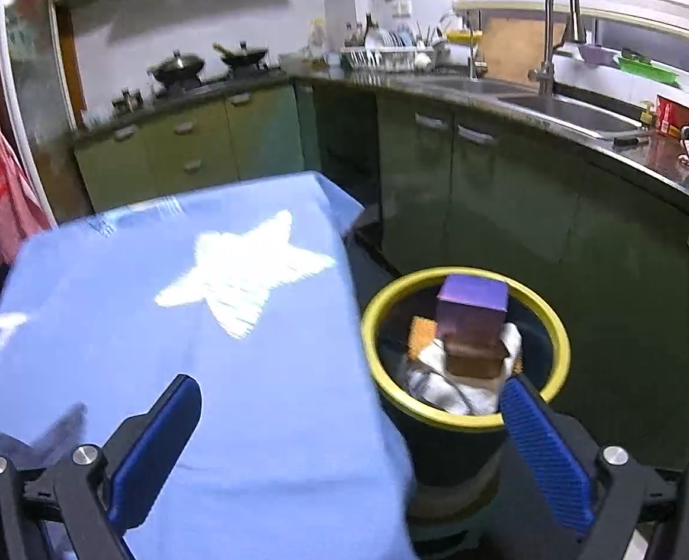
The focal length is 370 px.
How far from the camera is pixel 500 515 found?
2.361 feet

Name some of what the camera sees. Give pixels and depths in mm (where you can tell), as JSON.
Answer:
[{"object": "red can", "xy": [674, 113]}, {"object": "brown plastic tray", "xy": [476, 361], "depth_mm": 339}, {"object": "stool", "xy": [449, 518], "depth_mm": 492}, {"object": "blue-clothed table", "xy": [117, 316], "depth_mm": 371}, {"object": "purple box", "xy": [473, 298], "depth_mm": 389}, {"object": "sink", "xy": [567, 106]}]

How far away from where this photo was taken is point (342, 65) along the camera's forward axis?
189.3cm

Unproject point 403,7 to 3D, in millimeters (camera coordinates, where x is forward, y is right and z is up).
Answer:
(1501, 305, 1428)

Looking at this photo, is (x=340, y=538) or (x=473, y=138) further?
(x=473, y=138)

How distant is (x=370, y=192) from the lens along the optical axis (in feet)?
4.730

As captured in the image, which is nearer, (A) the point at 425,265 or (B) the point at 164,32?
(A) the point at 425,265

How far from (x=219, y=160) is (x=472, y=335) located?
71.20 inches

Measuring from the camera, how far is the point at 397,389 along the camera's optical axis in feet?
1.070

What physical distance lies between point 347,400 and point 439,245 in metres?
0.926

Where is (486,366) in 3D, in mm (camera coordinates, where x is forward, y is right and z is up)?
(337, 141, -86)

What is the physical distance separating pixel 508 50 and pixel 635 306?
1.077 m

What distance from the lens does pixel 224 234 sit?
495 millimetres

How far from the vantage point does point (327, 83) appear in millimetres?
1414

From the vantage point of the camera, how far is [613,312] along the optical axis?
58.8 cm

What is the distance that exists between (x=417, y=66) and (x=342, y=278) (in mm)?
1427

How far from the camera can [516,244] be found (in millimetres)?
803

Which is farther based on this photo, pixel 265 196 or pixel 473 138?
pixel 473 138
